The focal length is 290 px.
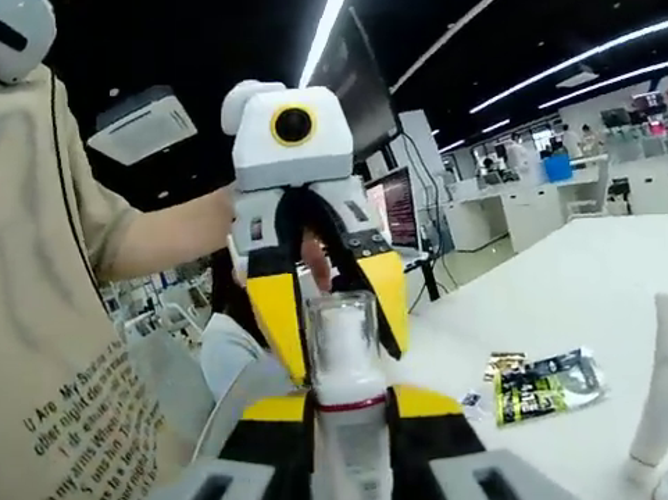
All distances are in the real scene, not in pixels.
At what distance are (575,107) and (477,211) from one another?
3148mm

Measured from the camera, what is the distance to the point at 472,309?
61.8cm

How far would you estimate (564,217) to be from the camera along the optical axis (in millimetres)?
2043

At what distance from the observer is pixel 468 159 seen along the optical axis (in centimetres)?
518.5

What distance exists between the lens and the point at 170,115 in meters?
2.138

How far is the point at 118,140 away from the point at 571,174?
4408 mm

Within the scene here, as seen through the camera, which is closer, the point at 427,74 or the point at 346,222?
the point at 346,222

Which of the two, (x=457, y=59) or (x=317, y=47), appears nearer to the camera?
(x=317, y=47)

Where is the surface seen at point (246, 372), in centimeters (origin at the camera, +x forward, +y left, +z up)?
(34.3, 11.5, -15.8)

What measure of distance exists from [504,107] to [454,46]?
2.461 m

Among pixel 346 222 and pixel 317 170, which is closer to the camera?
pixel 346 222

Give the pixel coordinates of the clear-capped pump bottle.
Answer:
(345,388)

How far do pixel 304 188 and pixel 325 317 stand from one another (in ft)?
0.366

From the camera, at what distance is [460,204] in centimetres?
370.6

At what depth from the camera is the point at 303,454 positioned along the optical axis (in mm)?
64

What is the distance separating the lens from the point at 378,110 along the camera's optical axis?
1.918 feet

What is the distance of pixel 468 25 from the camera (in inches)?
93.29

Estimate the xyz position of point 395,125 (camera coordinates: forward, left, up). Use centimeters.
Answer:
(55.8, -12.3, 25.9)
